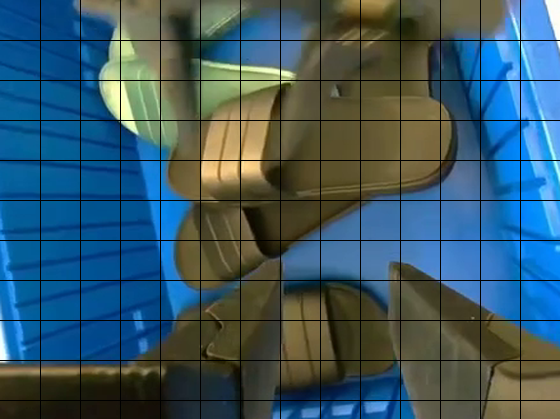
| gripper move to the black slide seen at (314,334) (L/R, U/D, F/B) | Left: 0.1 centimeters / down: 19.8 centimeters / forward: 24.3 centimeters. |
